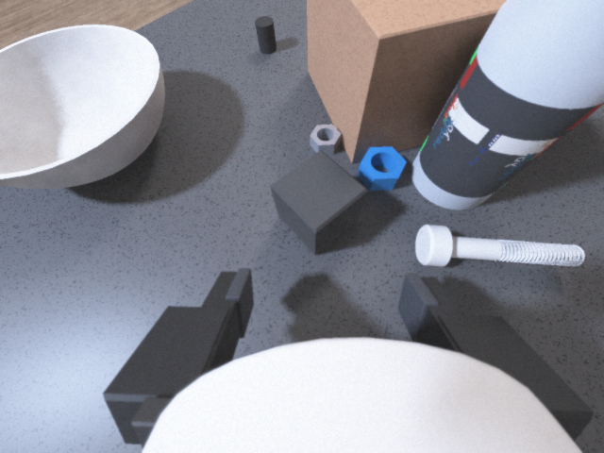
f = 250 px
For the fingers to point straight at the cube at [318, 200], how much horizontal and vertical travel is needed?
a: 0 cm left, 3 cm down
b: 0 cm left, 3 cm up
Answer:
b
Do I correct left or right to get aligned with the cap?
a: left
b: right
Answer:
a
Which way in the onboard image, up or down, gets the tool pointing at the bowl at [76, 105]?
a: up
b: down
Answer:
a
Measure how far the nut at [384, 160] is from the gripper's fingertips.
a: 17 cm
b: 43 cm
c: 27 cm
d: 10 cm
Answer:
d
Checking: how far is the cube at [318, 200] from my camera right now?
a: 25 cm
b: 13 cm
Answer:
b
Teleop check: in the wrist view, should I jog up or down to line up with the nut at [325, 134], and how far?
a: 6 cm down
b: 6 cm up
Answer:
b
